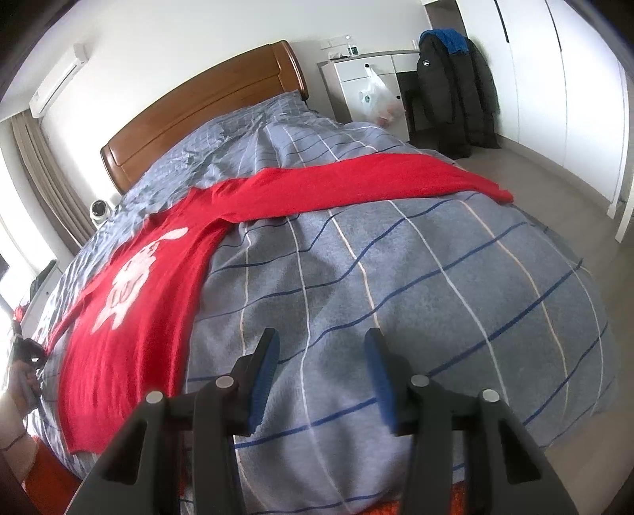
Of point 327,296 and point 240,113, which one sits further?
point 240,113

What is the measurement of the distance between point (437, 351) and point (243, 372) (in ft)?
0.29

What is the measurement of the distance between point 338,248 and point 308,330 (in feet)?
0.24

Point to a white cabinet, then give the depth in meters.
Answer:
(358,83), 1.188 meters

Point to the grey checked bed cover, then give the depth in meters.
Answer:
(396,277), 0.147 meters

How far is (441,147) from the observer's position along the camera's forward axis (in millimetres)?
1405

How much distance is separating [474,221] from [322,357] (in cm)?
13.8

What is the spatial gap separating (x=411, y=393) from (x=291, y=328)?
100 mm

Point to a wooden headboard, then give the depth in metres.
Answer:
(198, 103), 1.287 metres

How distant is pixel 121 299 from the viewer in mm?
257

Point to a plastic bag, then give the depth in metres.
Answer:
(377,99), 1.209 metres

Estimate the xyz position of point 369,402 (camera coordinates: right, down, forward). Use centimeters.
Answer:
(2.3, 6.3, 10.5)

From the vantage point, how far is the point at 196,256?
24.9 centimetres

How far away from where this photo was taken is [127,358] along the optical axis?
17.1 cm

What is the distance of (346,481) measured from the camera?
3.31 inches

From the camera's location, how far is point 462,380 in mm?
92

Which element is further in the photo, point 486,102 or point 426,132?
point 426,132

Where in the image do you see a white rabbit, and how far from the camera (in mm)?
[131, 277], 296 mm

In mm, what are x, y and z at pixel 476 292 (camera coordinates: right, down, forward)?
(87, 11, 116)

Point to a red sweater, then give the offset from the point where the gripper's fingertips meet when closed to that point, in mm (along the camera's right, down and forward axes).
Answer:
(159, 301), offset (-166, -7, 79)

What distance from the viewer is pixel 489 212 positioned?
147 mm

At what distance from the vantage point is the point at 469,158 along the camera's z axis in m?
1.30

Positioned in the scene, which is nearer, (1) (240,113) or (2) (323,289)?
(2) (323,289)
